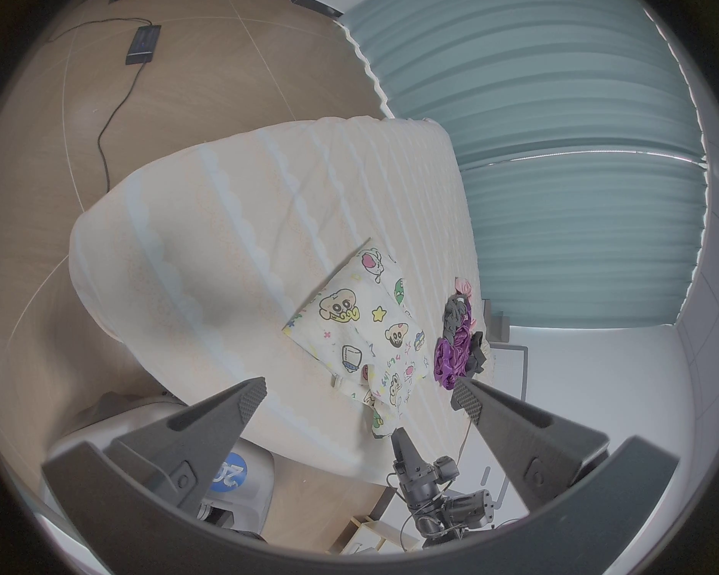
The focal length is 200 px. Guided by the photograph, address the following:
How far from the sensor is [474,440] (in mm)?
1199

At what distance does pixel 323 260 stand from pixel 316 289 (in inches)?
1.50

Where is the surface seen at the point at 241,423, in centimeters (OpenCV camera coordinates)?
(-5.2, 6.1, 7.0)

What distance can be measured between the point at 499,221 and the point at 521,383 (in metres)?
1.420

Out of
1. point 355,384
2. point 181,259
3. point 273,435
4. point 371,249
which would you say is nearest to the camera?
point 181,259

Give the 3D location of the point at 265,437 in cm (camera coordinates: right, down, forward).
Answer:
(-10.0, 16.1, 16.9)

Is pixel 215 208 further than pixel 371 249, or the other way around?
pixel 371 249

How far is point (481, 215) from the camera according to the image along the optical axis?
1.420m

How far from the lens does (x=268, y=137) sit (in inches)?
7.22

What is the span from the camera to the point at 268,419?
0.172 meters

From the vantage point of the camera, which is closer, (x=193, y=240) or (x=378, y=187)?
(x=193, y=240)

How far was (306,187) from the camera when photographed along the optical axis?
8.61 inches

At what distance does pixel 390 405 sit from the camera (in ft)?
0.863

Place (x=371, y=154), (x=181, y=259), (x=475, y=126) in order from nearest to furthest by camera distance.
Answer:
(x=181, y=259) < (x=371, y=154) < (x=475, y=126)

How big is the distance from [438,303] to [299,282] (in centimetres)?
47.5

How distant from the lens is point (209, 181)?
137mm

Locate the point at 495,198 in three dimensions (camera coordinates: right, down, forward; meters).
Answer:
(1.054, -0.687, 1.267)

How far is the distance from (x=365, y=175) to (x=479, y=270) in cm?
184.1

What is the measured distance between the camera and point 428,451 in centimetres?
59.2

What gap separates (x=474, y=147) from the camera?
3.698 feet

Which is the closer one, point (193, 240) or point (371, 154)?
point (193, 240)

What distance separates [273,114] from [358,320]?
84.8 cm

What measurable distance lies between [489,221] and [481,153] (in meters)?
0.547
